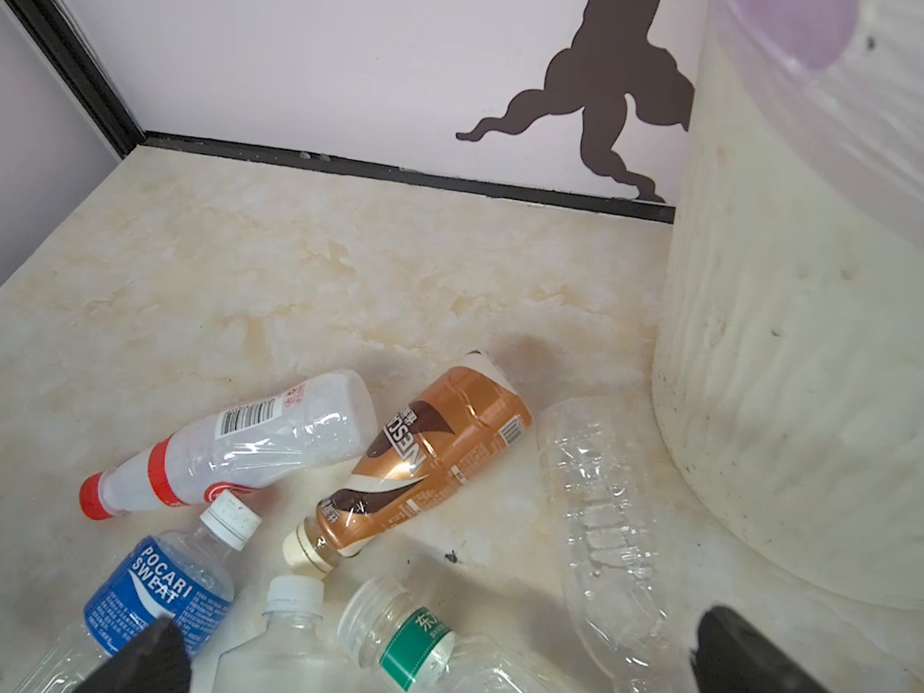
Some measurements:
From the wrist camera view, is the cream bin at pixel <889, 423> on the gripper's left side?
No
sideways offset the red-capped bottle at pixel <232, 447> vs gripper
No need to be exact. Say it as you would aloud.
Thirteen centimetres left
What's the depth to the red-capped bottle at pixel <232, 447>? No need to be exact. Say it as you would aloud.
Thirty-three centimetres
How far must the end effector move forward until its tips are level with the cream bin at pixel <889, 423>? No need to be exact. Say it as you would aloud.
Seven centimetres
